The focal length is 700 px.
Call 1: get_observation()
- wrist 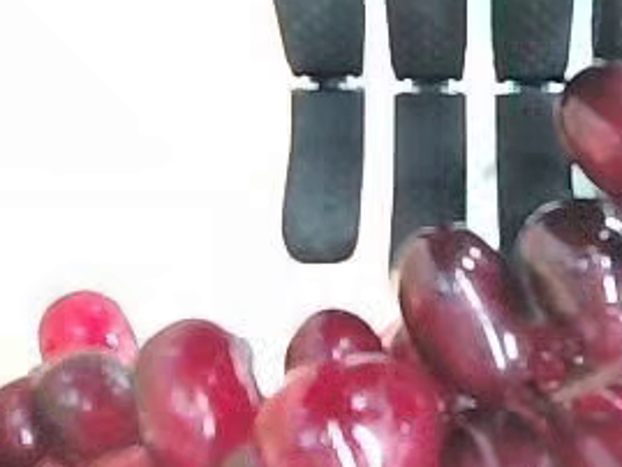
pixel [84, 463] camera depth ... 12 centimetres
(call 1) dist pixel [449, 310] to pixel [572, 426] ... 2 centimetres
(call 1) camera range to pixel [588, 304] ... 9 centimetres
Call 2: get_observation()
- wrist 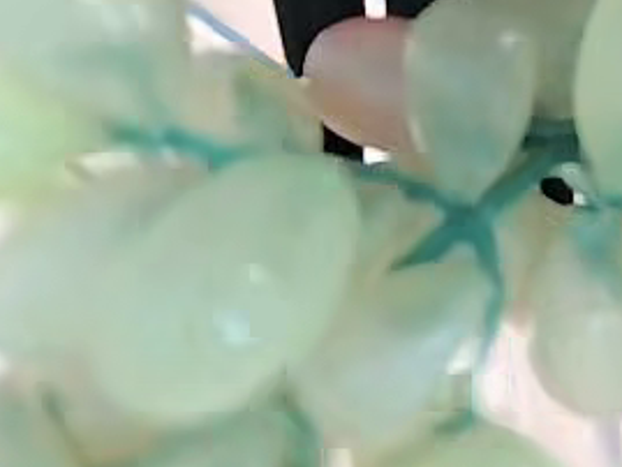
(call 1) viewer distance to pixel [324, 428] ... 8 centimetres
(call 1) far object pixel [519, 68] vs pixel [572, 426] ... Pixel [519, 68]
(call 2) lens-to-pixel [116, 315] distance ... 8 centimetres
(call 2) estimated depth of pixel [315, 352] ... 8 centimetres
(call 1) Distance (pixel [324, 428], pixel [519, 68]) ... 7 centimetres
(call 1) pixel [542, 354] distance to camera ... 9 centimetres
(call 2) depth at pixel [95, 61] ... 8 centimetres
